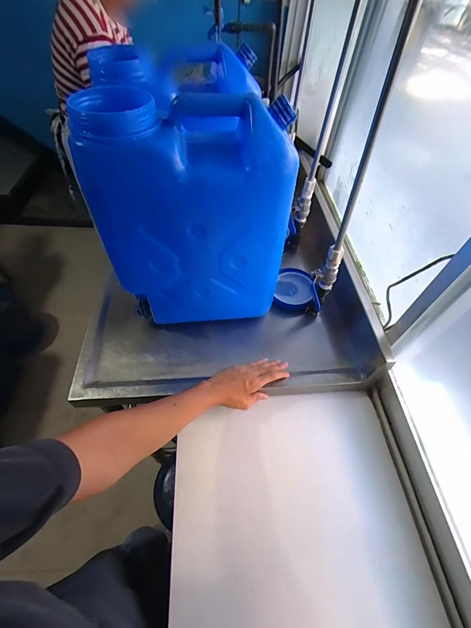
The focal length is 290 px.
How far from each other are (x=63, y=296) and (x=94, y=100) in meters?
1.666

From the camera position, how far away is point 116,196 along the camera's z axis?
414mm

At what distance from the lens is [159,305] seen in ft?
1.982

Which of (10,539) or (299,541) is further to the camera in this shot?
(299,541)

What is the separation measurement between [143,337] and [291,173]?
1.496 feet

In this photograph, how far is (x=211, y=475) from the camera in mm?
535

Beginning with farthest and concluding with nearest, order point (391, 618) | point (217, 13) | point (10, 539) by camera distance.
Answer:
1. point (217, 13)
2. point (391, 618)
3. point (10, 539)

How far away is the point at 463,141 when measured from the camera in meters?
2.041

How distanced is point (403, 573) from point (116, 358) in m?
0.640

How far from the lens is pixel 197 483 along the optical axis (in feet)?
1.723

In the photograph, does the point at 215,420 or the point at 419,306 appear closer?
the point at 419,306

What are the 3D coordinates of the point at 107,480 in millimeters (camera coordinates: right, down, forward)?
(-146, 189, 326)

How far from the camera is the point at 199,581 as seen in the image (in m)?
0.458

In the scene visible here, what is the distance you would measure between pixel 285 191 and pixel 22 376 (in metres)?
1.686

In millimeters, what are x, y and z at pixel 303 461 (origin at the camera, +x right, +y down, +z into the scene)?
(132, 288, 560)

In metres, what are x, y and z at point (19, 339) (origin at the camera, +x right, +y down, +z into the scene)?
(-1.093, 0.130, 1.456)

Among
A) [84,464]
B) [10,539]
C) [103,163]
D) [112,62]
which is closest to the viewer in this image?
[10,539]

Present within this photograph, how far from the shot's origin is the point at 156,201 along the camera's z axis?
0.426 meters

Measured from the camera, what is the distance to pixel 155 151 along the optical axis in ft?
1.247

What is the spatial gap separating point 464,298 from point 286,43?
1378 millimetres

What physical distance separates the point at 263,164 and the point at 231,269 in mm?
186

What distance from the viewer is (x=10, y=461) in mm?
249

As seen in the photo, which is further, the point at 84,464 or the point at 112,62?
the point at 112,62
